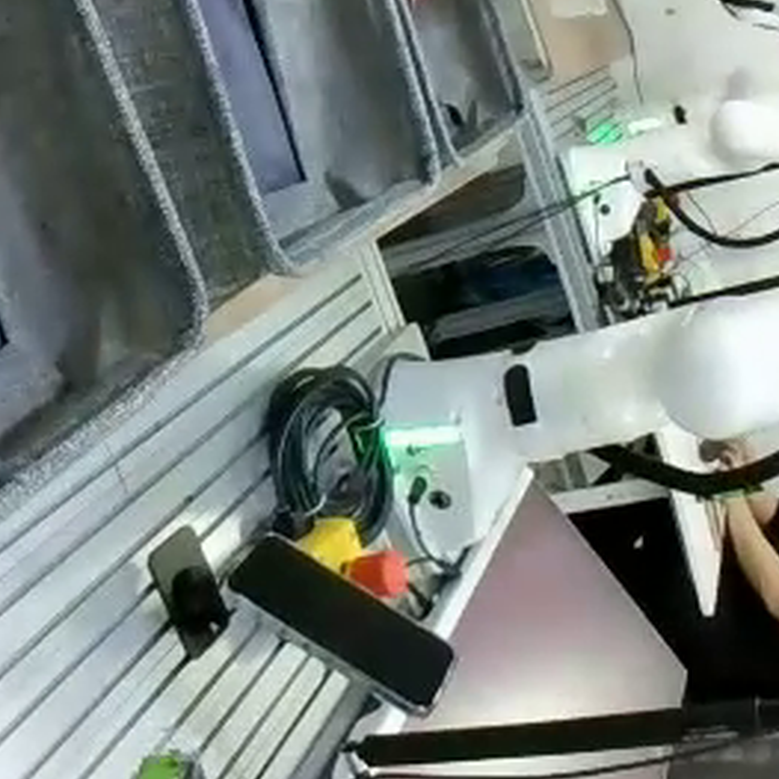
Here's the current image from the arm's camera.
The phone length (cm)? A rough figure will do. Tell me briefly.
Physically, the phone is about 16 cm in length.
Range to the phone (cm)? A rough figure will do. Tell me briefly.
The estimated depth of the phone from the camera is 72 cm.
